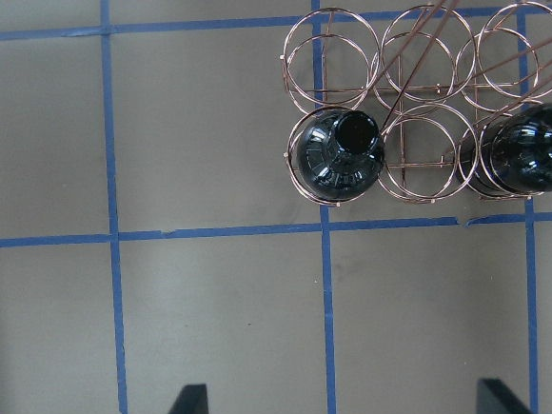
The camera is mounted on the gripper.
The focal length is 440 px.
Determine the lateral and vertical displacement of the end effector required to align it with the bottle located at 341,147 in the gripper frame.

Right by 0.008 m, then up by 0.096 m.

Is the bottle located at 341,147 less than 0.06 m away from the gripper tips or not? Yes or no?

No.

